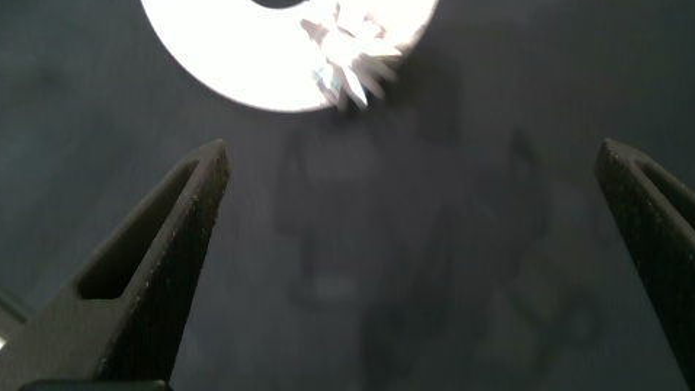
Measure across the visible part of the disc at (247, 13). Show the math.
Physical size: about 12.5 cm
Endpoints: (147, 13), (432, 13)
Size in pixels = 432 - 147 = 285 px
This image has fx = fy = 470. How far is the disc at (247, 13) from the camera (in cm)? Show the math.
Distance from the camera = focal length * physical size / size in pixels = 470 * 12.5 / 285 = 20.6 cm
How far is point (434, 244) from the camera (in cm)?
22.7
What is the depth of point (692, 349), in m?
0.09
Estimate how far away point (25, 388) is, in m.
0.06
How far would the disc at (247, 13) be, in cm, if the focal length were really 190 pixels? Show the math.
Distance from the camera = focal length * physical size / size in pixels = 190 * 12.5 / 285 = 8.3 cm
